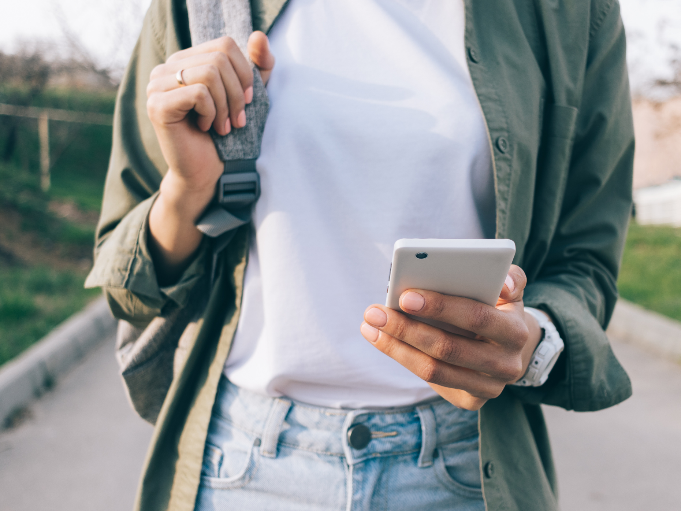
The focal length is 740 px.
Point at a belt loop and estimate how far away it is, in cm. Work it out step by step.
Pixel: (274, 426)
Edge pixels: (265, 456), (281, 399)
Size in the image = sqrt((281 - 265)**2 + (456 - 399)**2) = 59 px
True size ~ 4.0 cm
Distance from the camera = focal length * true size / size in the image = 740 * 4.0 / 59 = 50.2 cm
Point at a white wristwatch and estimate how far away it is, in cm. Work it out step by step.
Pixel: (542, 352)
Edge pixels: (535, 386), (549, 320)
Size in the image = sqrt((549 - 535)**2 + (386 - 320)**2) = 67 px
True size ~ 4.5 cm
Distance from the camera = focal length * true size / size in the image = 740 * 4.5 / 67 = 49.7 cm
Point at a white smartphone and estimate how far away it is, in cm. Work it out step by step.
Pixel: (449, 270)
Edge pixels: (388, 277), (510, 263)
Size in the image = sqrt((510 - 388)**2 + (277 - 263)**2) = 123 px
True size ~ 7.0 cm
Distance from the camera = focal length * true size / size in the image = 740 * 7.0 / 123 = 42.1 cm
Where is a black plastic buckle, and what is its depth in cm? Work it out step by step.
Pixel: (238, 184)
Edge pixels: (227, 208), (250, 159)
Size in the image = sqrt((250 - 227)**2 + (208 - 159)**2) = 54 px
True size ~ 3.7 cm
Distance from the camera = focal length * true size / size in the image = 740 * 3.7 / 54 = 50.7 cm
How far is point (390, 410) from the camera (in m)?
0.505
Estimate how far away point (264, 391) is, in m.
0.506
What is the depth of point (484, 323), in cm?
41.6
